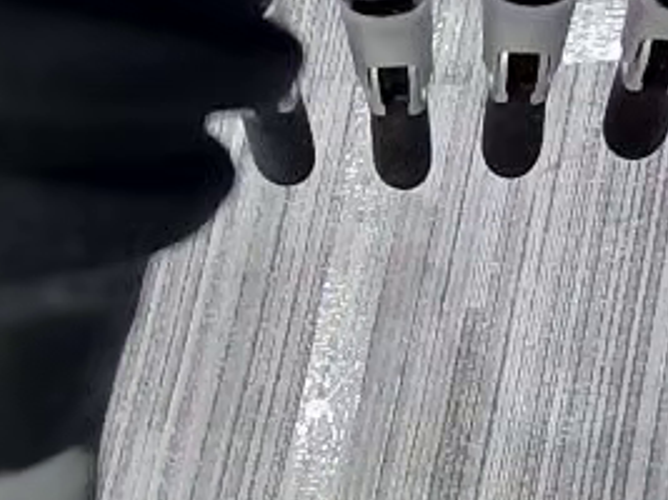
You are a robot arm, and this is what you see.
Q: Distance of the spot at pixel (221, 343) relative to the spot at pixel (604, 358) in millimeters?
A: They're about 323 mm apart.
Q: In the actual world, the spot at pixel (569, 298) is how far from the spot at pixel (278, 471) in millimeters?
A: Around 275 mm, point to point.
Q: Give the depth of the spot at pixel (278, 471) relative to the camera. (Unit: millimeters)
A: Close to 623 mm.
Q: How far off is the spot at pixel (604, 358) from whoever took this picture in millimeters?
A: Somewhere near 547 mm.
